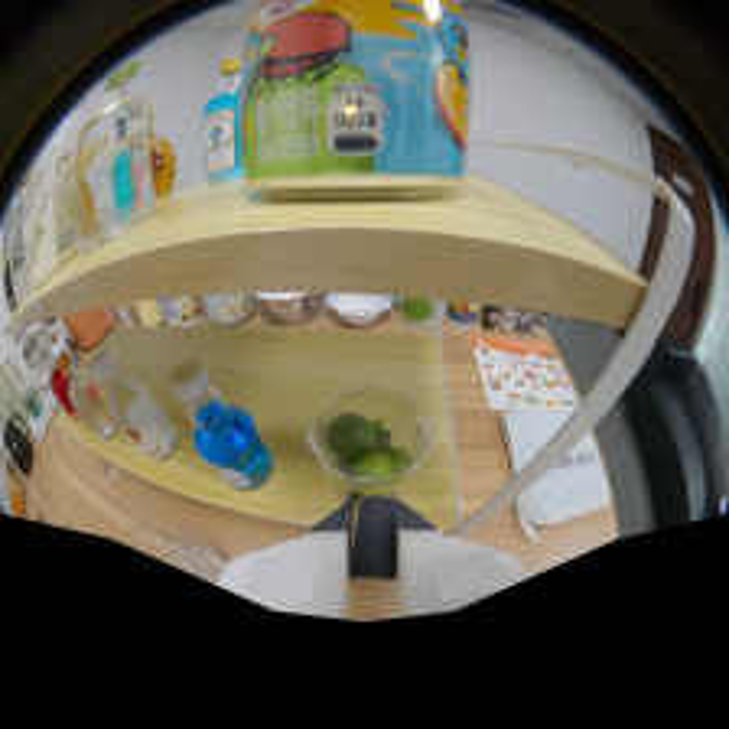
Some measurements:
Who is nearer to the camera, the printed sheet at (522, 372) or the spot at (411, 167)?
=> The spot at (411, 167).
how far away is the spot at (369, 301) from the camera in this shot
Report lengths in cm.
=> 58 centimeters.
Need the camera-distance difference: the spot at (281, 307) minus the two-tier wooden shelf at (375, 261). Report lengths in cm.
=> 46 centimeters.
